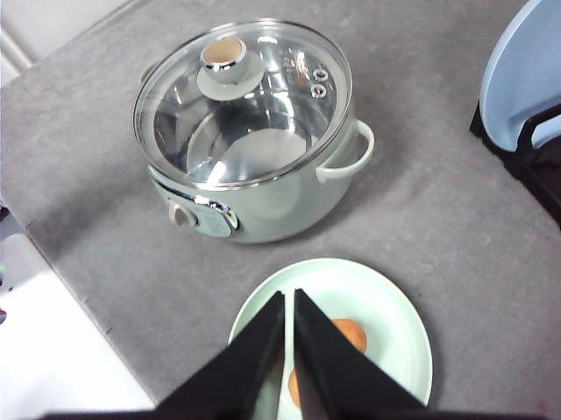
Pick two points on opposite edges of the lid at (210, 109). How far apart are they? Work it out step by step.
Physical span ~ 24.1 cm
Opposite edges: (134, 125), (350, 81)
Span in the image = sqrt((350 - 134)**2 + (125 - 81)**2) = 220 px
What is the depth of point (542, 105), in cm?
46.2
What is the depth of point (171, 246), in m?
0.51
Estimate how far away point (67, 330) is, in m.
0.47
